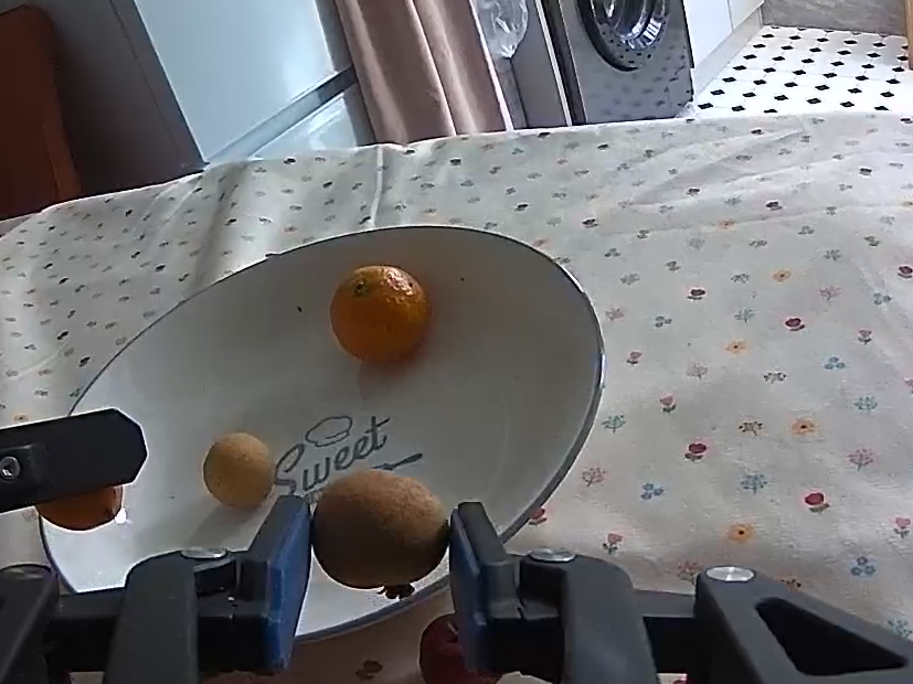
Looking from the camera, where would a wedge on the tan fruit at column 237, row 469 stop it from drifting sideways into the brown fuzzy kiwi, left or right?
Right.
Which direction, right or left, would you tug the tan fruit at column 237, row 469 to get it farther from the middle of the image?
Left.
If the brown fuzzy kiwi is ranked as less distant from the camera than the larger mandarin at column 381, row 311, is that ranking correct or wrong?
Correct.
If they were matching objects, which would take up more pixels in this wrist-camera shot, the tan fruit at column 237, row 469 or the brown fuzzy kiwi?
The brown fuzzy kiwi.
